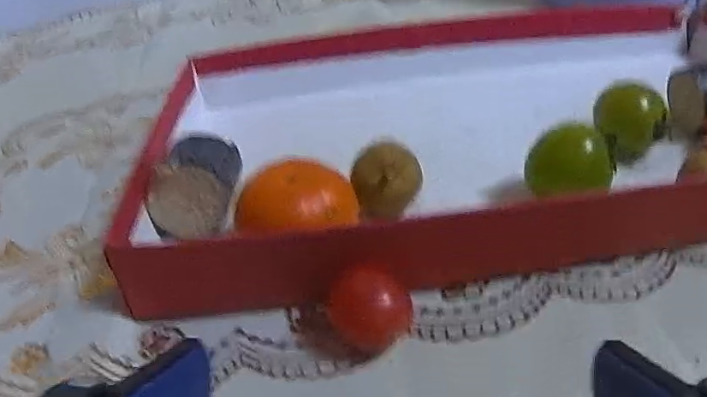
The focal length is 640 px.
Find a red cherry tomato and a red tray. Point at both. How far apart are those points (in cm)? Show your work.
Red cherry tomato: pixel (367, 305), depth ≈ 18.7 cm
Red tray: pixel (507, 240), depth ≈ 20.6 cm
Offset across the image ≈ 4.8 cm
Depth offset = 20.6 - 18.7 = 1.9 cm
Straight-line distance = √(offset across the image² + depth offset²) = √(4.8² + 1.9²) = 5.2 cm
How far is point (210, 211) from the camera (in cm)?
24.5
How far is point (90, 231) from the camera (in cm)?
26.1
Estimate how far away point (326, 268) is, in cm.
20.3
